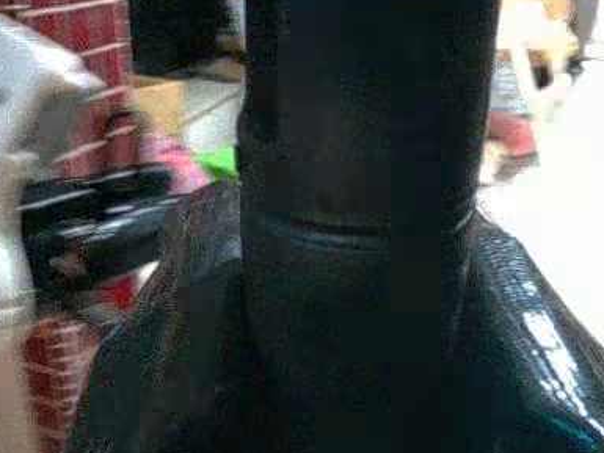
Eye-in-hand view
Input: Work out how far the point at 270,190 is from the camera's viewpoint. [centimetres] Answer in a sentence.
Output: The distance from the camera to the point at 270,190 is 6.0 cm.
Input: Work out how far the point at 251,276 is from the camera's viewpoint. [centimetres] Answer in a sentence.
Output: The distance from the camera to the point at 251,276 is 6.4 cm.
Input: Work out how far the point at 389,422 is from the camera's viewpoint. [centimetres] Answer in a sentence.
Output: The distance from the camera to the point at 389,422 is 6.8 cm.
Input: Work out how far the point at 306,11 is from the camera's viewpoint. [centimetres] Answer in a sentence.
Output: The distance from the camera to the point at 306,11 is 5.6 cm.
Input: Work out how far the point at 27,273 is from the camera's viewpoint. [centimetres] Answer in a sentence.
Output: The distance from the camera to the point at 27,273 is 21.9 cm.
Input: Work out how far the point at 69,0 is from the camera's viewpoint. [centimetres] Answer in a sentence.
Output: The distance from the camera to the point at 69,0 is 60.0 cm.
